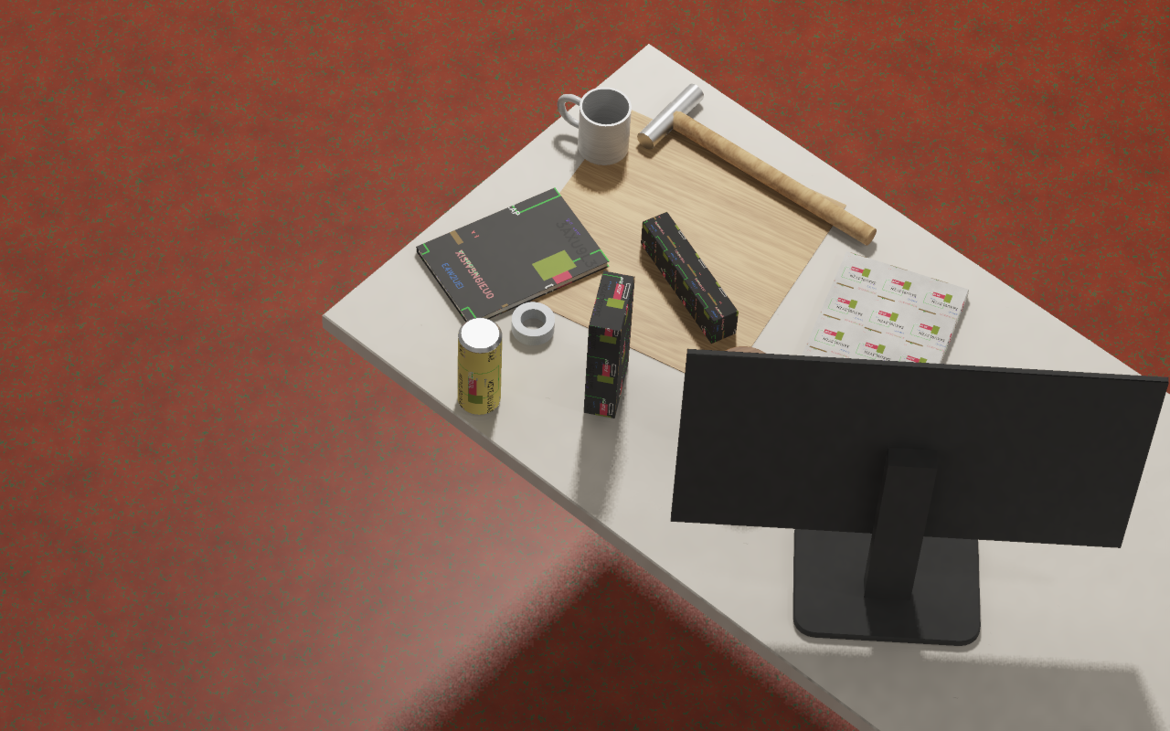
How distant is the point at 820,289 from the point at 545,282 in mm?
348

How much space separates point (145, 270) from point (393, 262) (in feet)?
3.198

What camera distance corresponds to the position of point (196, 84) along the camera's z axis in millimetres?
5370

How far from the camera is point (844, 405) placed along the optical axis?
3719mm

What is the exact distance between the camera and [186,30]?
17.842ft

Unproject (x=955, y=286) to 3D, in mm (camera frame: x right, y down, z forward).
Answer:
(467, -100, 4255)

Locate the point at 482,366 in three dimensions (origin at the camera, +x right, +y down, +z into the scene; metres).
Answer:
(-0.123, 0.002, 4.045)

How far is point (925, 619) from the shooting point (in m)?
3.962

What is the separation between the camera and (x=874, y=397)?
3704mm

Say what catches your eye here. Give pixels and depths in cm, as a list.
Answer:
- box (609, 344): 401.5 cm

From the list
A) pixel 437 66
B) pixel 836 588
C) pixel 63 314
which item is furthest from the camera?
pixel 437 66

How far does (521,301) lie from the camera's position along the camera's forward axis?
4229 millimetres

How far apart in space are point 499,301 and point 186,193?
1.152 m

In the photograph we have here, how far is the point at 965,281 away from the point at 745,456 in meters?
0.599

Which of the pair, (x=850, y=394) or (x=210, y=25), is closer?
(x=850, y=394)

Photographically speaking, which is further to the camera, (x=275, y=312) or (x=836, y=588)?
(x=275, y=312)

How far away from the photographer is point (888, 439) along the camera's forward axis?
376.7 centimetres

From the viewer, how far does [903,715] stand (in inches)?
153.30
